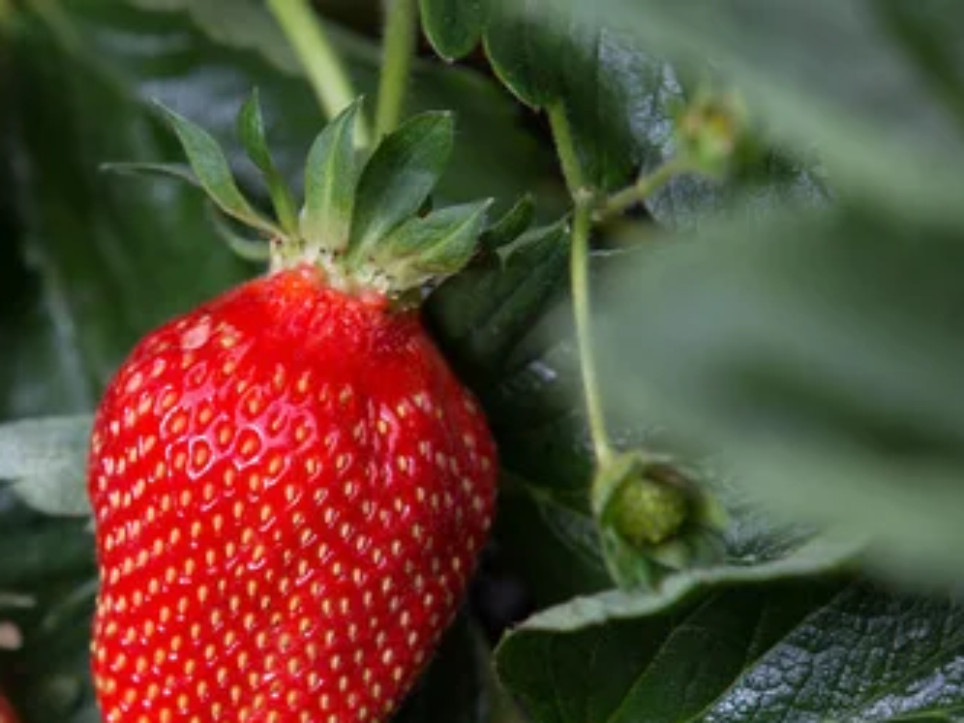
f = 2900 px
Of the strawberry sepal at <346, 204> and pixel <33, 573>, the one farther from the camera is pixel <33, 573>.
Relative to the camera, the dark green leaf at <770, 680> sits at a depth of 23.1 cm.
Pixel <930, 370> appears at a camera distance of 16.0 cm.
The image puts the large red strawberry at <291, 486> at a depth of 22.8 cm.
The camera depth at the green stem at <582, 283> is 22.9 cm.
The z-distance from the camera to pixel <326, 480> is 22.8 cm.
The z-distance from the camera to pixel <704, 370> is 16.1 cm.
